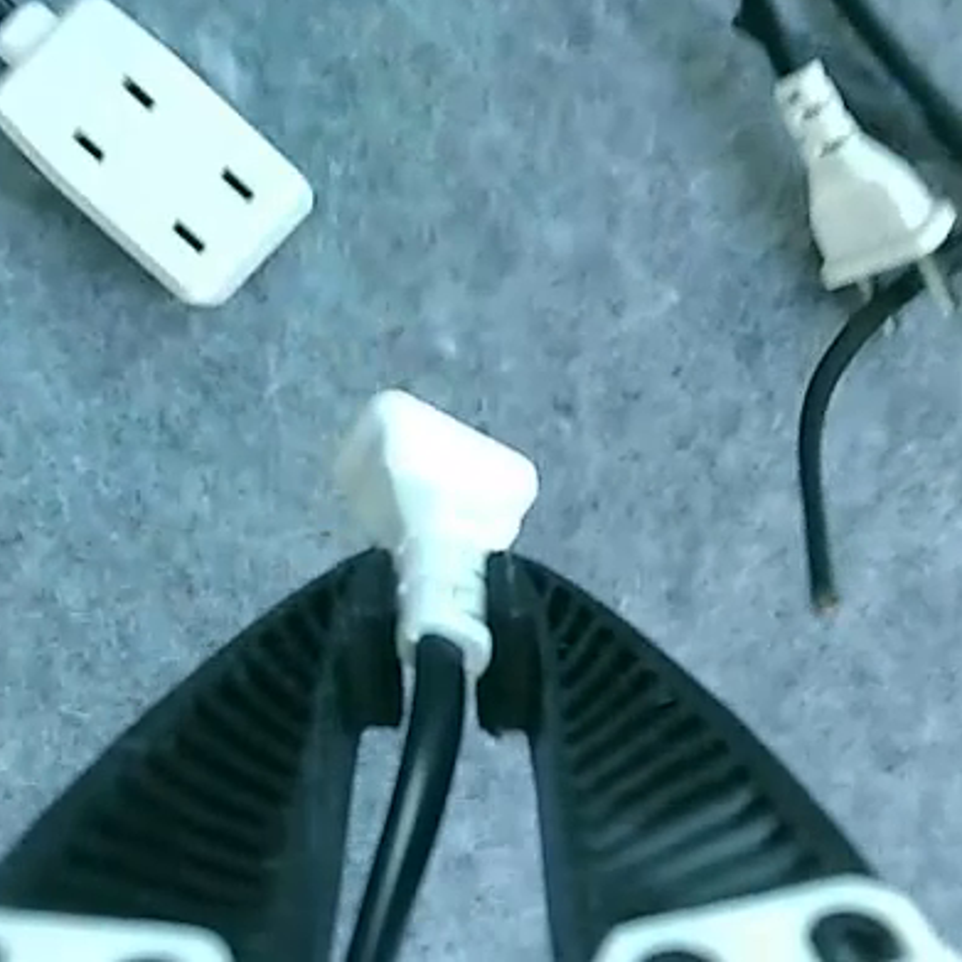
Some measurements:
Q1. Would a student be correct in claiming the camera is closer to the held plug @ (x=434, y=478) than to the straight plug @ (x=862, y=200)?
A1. Yes

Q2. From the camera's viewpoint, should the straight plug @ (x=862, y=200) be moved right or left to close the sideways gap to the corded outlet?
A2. Left

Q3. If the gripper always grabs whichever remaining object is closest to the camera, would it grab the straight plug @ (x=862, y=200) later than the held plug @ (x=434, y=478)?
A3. Yes

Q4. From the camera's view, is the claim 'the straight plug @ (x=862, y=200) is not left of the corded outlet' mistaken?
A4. No

